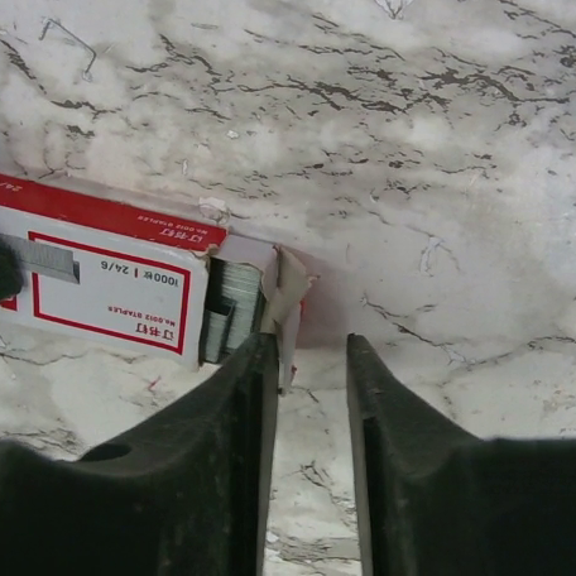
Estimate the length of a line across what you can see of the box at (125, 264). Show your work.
Real size ~ 4.2 cm
Endpoints: (105, 342), (143, 195)
Size in pixels = sqrt((143 - 105)**2 + (342 - 195)**2) = 152 px
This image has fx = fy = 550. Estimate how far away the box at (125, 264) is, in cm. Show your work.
Distance from the camera = focal length * real size / size in pixels = 550 * 4.2 / 152 = 15.2 cm
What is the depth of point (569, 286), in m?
0.148
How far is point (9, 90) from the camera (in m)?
0.136
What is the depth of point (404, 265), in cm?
15.0
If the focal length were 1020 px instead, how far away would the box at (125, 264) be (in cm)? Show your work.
Distance from the camera = focal length * real size / size in pixels = 1020 * 4.2 / 152 = 28.2 cm
